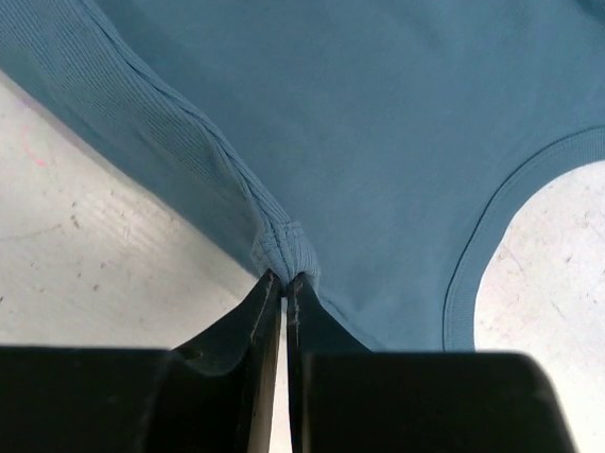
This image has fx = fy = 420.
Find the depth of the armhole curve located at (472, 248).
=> 23.4 cm
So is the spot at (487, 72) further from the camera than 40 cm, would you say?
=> No
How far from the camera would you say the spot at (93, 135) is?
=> 17.7 cm
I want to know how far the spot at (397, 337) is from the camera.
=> 24.1 cm
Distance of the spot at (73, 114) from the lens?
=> 17.2 cm
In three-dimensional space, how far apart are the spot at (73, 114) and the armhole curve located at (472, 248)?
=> 21.0 cm
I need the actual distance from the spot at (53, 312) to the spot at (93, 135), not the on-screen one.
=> 8.8 cm
